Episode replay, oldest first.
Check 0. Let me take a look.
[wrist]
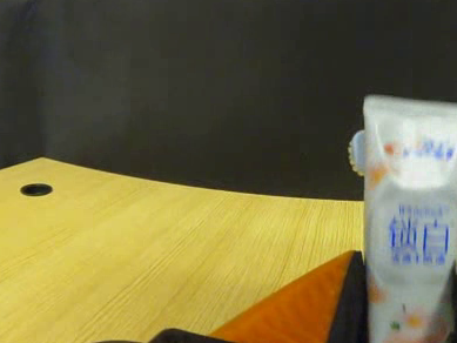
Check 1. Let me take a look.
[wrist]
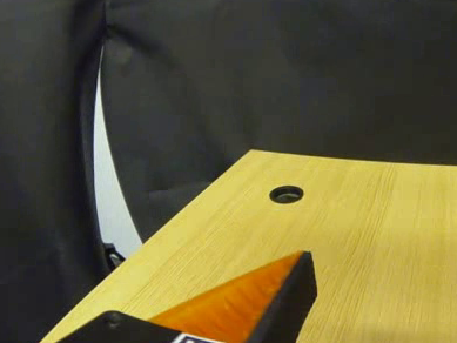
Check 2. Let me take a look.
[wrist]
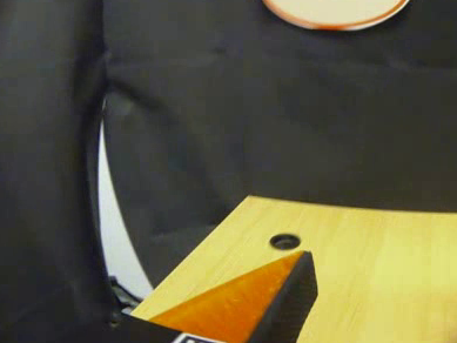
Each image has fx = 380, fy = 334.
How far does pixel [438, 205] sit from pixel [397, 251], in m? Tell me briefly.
Looks like 0.144 metres.
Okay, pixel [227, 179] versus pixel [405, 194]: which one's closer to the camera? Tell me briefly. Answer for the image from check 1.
Pixel [405, 194] sits closer.
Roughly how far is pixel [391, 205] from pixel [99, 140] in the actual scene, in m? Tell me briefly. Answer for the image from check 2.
I'd say 0.612 metres.
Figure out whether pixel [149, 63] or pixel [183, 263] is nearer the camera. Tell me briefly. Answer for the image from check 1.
Pixel [183, 263] is nearer the lens.
